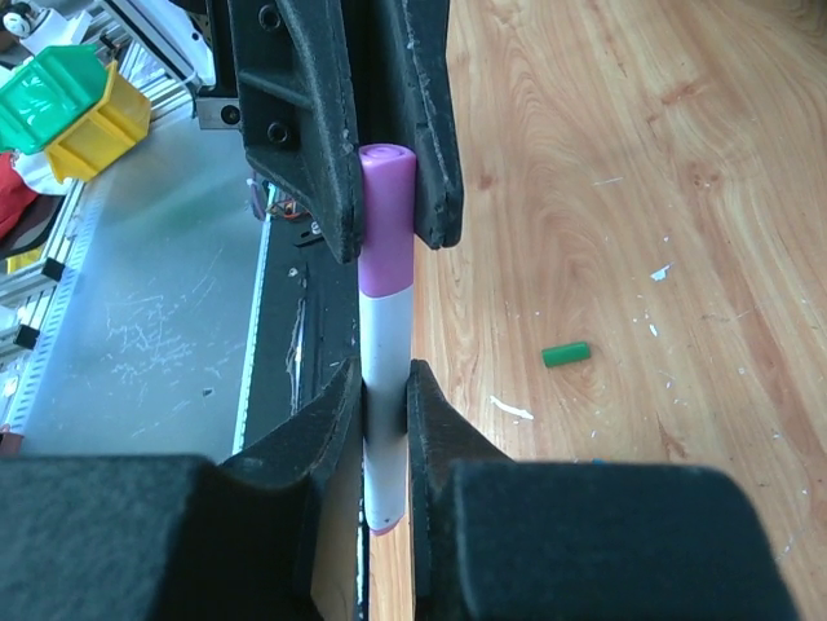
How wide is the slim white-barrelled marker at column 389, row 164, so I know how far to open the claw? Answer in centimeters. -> 1.2 cm wide.
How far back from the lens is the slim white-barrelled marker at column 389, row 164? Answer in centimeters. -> The slim white-barrelled marker at column 389, row 164 sits about 9.4 cm away.
